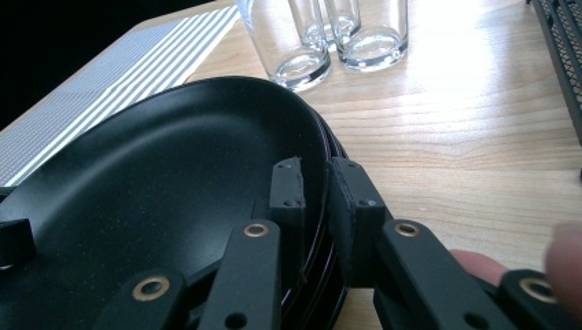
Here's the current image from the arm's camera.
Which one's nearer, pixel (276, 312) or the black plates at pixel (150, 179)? pixel (276, 312)
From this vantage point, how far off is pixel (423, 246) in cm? 6.4 centimetres
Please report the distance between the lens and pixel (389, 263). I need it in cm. 6.6 centimetres
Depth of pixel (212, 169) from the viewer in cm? 18.4 centimetres
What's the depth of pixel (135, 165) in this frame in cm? 20.8 centimetres
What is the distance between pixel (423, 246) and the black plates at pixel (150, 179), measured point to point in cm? 17.9 centimetres
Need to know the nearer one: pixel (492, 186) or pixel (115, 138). pixel (492, 186)
